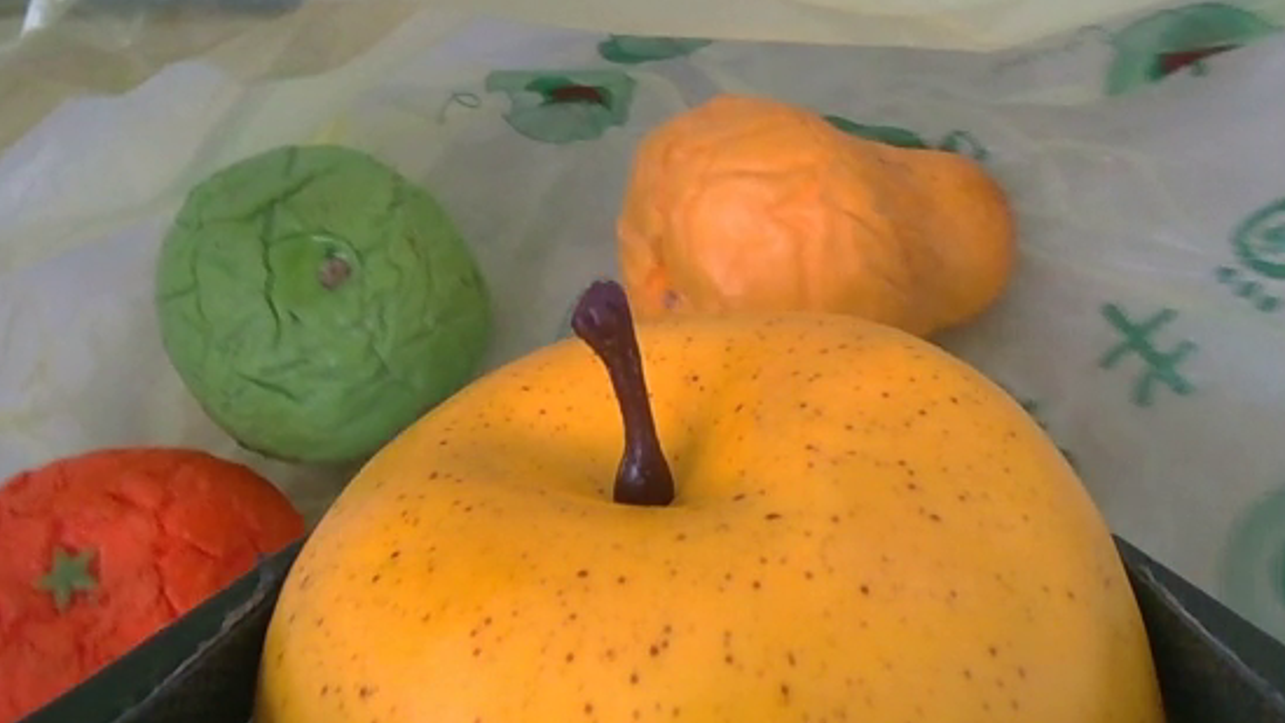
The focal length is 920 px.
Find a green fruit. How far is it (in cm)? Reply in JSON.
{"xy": [321, 288], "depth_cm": 18.6}
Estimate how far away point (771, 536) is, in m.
0.07
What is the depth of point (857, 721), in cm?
5.6
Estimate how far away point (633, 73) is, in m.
0.28
